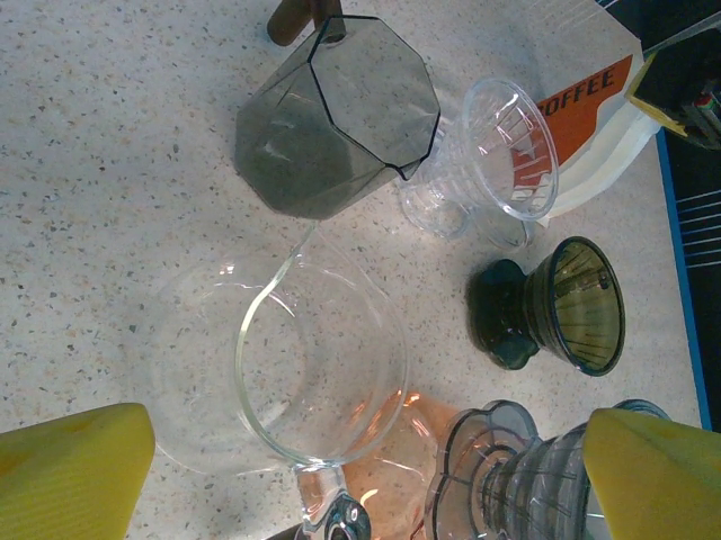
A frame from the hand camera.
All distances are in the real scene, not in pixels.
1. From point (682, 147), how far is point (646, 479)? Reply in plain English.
I'd say 85.0 cm.
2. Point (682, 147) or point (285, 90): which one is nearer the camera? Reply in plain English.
point (285, 90)
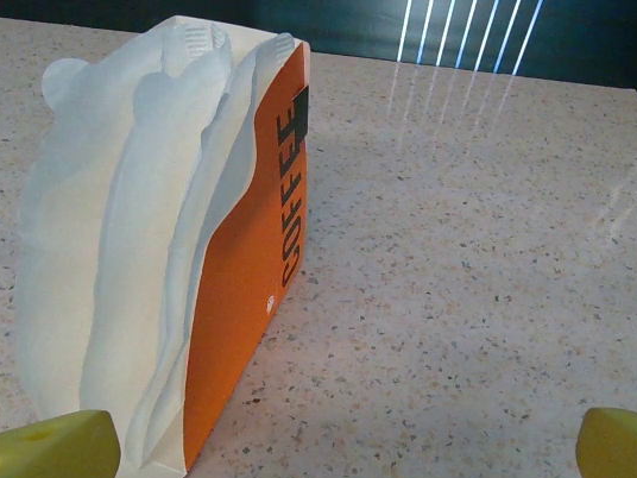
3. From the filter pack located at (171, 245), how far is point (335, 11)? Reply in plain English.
I'd say 36.2 cm.
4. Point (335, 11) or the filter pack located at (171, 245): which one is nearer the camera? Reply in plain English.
the filter pack located at (171, 245)
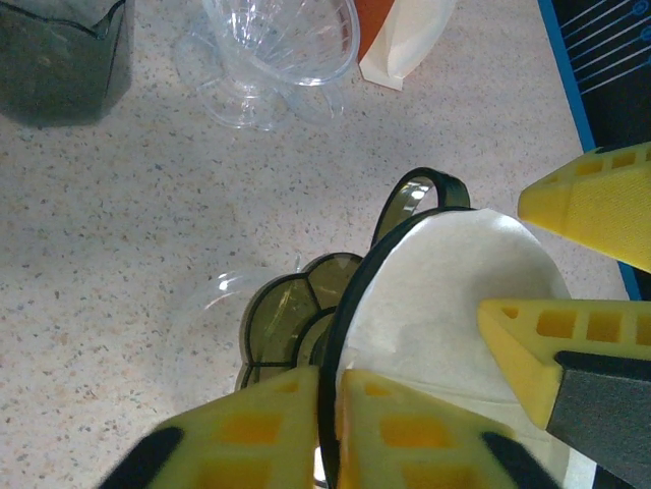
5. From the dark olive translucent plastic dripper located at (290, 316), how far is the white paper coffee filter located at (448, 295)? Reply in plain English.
I'd say 6.7 cm.
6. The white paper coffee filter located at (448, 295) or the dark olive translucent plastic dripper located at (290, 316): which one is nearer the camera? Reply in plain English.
the white paper coffee filter
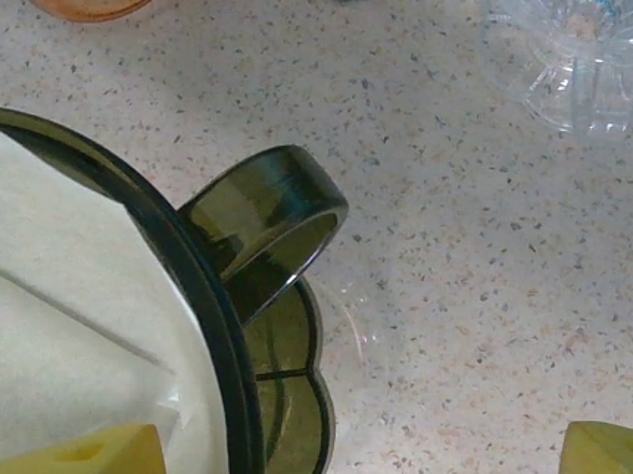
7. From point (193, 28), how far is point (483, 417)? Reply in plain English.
I'd say 23.5 cm.
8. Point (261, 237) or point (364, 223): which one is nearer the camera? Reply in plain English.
point (261, 237)
